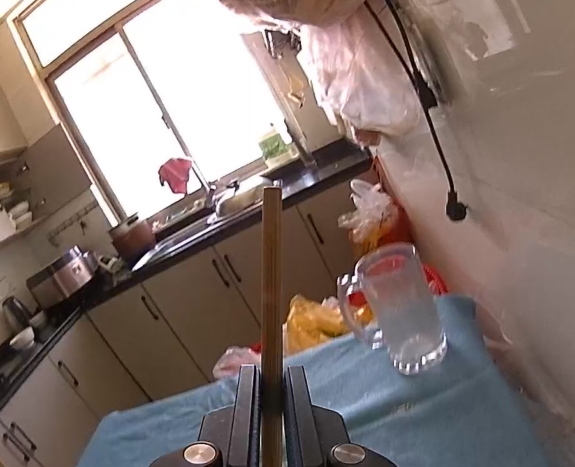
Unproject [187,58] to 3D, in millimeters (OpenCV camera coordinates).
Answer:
(-527, -961, 1929)

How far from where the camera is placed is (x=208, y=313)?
1637mm

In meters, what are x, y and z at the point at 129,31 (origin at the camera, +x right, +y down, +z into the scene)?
(-0.868, -1.172, 1.878)

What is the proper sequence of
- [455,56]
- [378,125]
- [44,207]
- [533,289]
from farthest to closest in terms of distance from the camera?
[44,207], [378,125], [533,289], [455,56]

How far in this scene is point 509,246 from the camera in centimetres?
51.3

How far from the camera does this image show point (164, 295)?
1.616m

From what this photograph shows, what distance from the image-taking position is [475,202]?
0.593 m

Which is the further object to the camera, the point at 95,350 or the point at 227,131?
the point at 227,131

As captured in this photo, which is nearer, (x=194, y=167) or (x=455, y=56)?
(x=455, y=56)

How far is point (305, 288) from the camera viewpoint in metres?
1.596

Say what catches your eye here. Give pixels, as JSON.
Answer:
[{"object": "empty glass mug", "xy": [400, 309]}]

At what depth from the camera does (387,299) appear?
1.479 feet

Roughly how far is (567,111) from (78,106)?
2373 millimetres

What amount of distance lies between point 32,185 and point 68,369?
124.7 centimetres

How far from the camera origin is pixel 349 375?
1.720 ft

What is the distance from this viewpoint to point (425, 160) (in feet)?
2.552

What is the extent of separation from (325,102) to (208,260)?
3.414ft

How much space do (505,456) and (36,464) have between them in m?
1.389
